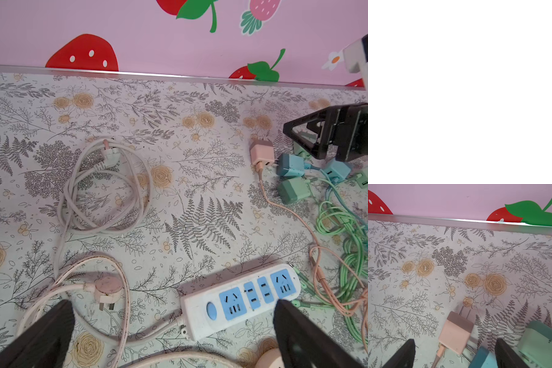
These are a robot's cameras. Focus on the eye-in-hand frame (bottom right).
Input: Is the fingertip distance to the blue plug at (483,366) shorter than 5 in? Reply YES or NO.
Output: YES
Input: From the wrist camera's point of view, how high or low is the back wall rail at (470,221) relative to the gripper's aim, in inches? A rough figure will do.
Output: 3 in up
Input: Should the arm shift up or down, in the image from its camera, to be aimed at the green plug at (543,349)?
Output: down
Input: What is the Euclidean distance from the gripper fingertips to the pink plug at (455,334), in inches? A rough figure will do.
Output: 3 in
